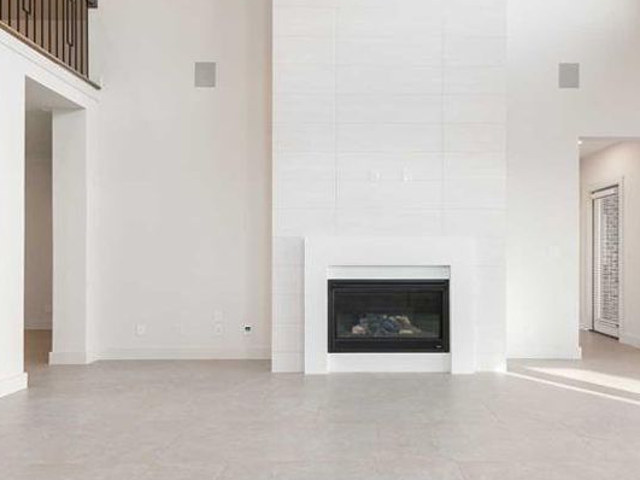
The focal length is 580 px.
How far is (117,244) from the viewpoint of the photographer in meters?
6.46

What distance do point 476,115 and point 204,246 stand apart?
3.19m

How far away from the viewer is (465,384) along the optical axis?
505 centimetres

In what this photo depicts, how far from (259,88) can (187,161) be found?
1.11 meters

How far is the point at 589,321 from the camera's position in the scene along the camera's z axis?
339 inches

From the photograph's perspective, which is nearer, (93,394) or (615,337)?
(93,394)

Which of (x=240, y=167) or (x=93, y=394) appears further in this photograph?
(x=240, y=167)

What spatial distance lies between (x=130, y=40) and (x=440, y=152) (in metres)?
3.60

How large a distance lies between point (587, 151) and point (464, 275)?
13.1 ft

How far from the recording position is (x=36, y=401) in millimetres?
4589

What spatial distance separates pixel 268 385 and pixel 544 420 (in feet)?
7.67

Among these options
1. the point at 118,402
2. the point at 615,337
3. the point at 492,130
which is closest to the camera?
the point at 118,402

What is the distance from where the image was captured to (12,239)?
4.94 meters

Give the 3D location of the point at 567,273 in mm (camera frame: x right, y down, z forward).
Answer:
(2809, 375, 6376)

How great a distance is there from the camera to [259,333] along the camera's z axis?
252 inches

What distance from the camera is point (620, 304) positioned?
7.42m

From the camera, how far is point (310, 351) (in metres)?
5.59

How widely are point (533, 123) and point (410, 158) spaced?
1.72 m

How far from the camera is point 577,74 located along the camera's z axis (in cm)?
633

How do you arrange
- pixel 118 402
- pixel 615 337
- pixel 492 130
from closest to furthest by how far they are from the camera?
pixel 118 402 → pixel 492 130 → pixel 615 337

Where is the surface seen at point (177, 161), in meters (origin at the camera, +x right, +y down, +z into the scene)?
(-1.53, -0.86, 6.46)

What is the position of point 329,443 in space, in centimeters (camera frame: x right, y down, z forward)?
(7, 121, 343)

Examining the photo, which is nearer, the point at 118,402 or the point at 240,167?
the point at 118,402
